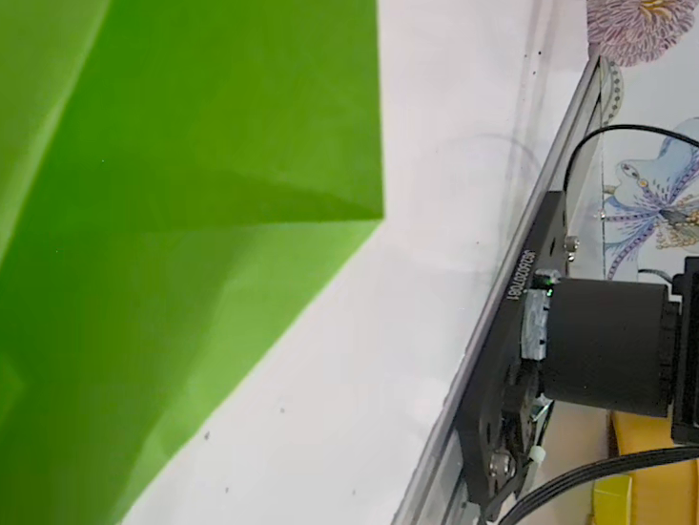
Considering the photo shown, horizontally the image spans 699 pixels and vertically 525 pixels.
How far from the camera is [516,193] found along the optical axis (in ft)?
1.23

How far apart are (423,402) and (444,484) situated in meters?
0.05

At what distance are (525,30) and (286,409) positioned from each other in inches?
10.96

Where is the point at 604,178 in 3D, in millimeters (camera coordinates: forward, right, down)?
(677, 225, -73)

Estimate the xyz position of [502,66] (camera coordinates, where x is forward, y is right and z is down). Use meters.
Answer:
(0.337, 0.068, -0.088)

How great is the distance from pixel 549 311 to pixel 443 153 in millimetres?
131

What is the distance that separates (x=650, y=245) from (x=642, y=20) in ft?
0.66

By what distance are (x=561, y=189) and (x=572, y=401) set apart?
16.4cm

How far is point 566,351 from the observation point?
35.8cm

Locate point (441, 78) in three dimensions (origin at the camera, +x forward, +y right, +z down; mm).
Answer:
(261, 31, -65)

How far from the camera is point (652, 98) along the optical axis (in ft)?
2.05

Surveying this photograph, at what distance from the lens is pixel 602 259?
70.8 cm

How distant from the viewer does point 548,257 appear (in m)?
0.41

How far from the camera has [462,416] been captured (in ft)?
0.99

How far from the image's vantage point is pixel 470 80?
0.969 feet

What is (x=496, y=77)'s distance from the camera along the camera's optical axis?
330mm

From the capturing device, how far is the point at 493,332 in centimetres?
33.7
